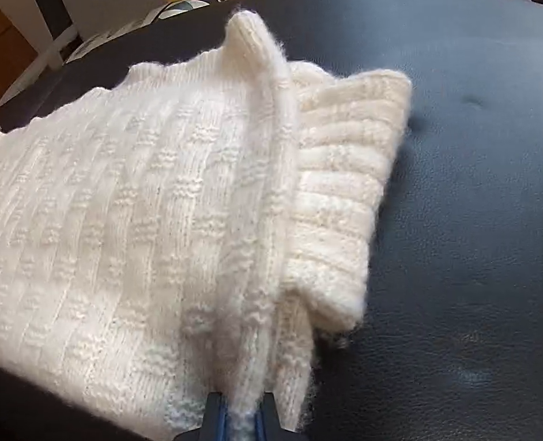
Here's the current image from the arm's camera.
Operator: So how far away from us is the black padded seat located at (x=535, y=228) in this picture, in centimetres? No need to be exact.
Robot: 14 cm
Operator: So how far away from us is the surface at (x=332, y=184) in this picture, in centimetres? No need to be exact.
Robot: 13 cm
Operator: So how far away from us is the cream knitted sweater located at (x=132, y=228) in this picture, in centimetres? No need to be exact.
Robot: 14 cm
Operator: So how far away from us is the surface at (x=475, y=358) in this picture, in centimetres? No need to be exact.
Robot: 12 cm
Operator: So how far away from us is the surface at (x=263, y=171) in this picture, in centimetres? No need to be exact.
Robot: 13 cm
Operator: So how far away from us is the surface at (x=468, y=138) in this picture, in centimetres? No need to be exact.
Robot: 18 cm
